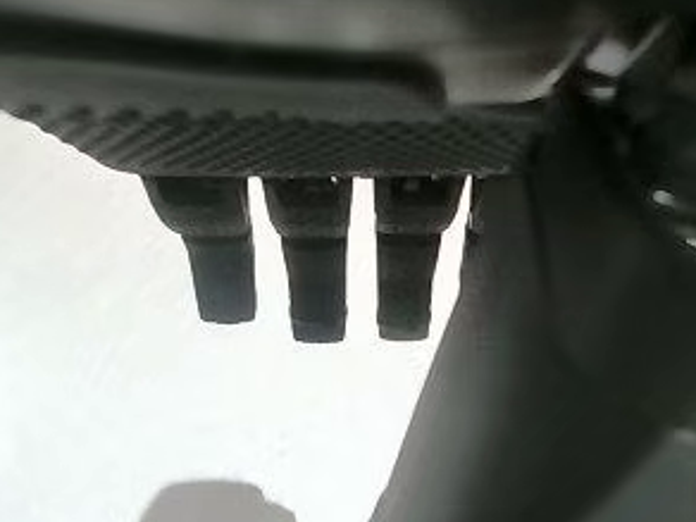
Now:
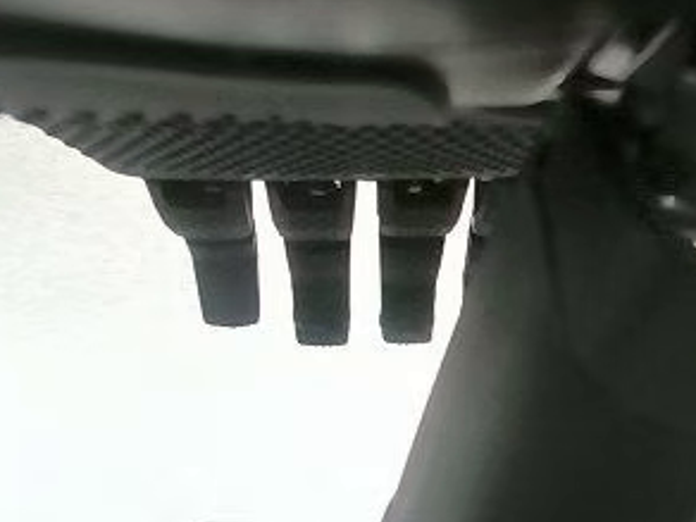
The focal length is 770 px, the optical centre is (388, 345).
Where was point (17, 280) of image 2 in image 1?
out of view
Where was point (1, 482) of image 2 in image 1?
out of view
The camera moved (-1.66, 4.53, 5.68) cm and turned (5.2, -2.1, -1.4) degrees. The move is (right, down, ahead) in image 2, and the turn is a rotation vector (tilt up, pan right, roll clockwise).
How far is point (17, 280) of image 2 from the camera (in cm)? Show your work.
In image 1: out of view, so can't triangulate
Estimated depth ~ 67.4 cm
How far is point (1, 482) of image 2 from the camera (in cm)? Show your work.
In image 1: out of view, so can't triangulate
Estimated depth ~ 59.6 cm
